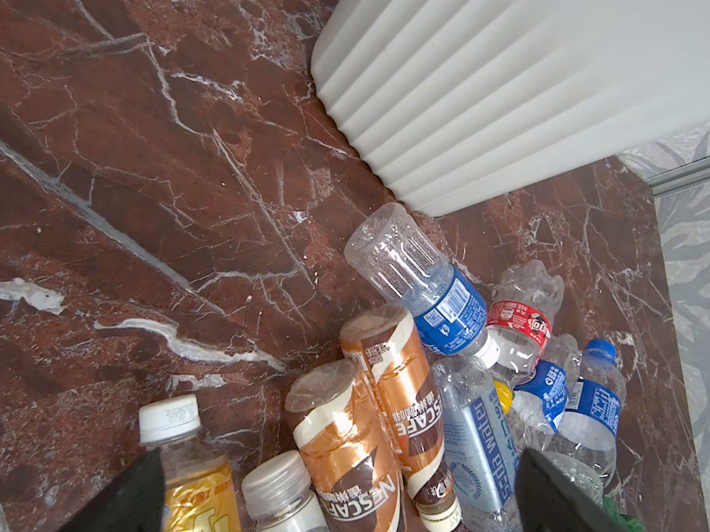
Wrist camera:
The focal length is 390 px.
### Which edge of the image, left or right, is the gripper closer to than the red-orange labelled bottle at (198, 513) is?
right

### Scanning the photo from the right edge inward, does the brown-gold bottle at (357, 465) show up later than the red-orange labelled bottle at (198, 513)?
no

